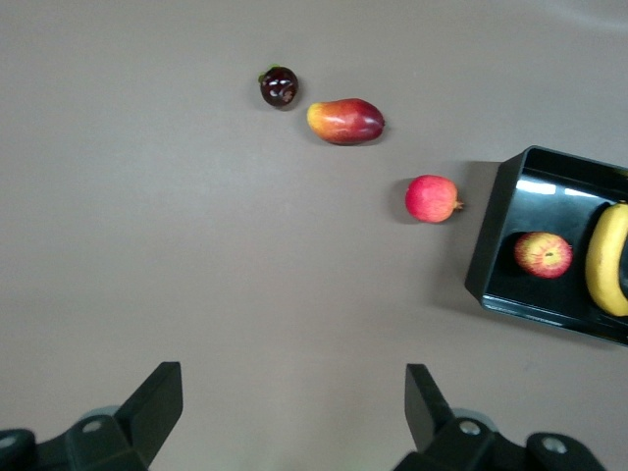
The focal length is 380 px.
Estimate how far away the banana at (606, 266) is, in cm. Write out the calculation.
Real span ≈ 16.4 cm
Opposite edges: (606, 209), (606, 311)
Apparent span = 311 − 209 = 102 px
Depth = focal length × real span / apparent span = 380 × 16.4 / 102 = 61.1 cm
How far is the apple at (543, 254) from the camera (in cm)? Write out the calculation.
Real span ≈ 6.7 cm
Opposite edges: (543, 233), (543, 277)
Apparent span = 277 − 233 = 44 px
Depth = focal length × real span / apparent span = 380 × 6.7 / 44 = 57.9 cm
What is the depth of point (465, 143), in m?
0.626
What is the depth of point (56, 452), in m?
0.100
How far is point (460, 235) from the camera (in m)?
0.641
